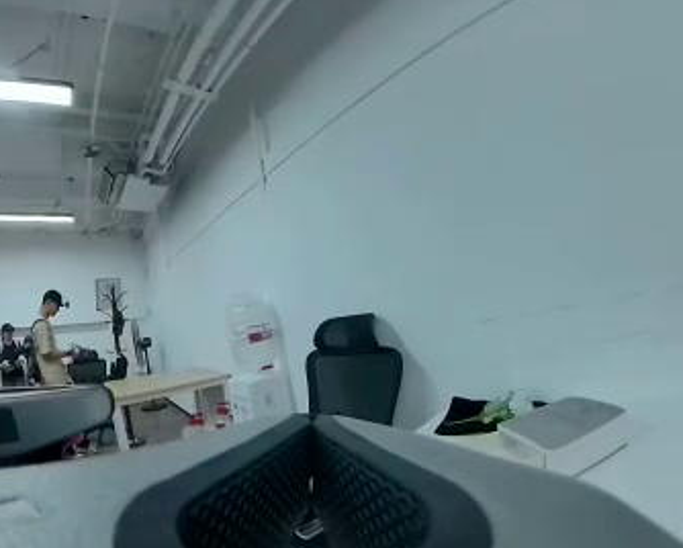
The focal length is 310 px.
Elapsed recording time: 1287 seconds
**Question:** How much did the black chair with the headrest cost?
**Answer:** The photo can't tell us what the chair cost.

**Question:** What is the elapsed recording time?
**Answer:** 1287 seconds

**Question:** How far away from the viewer does the box at pixel (563, 428) sit?
**Answer:** 22.3 inches

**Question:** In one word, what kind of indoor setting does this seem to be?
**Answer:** Office

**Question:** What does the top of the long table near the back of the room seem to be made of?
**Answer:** Light-coloured wood

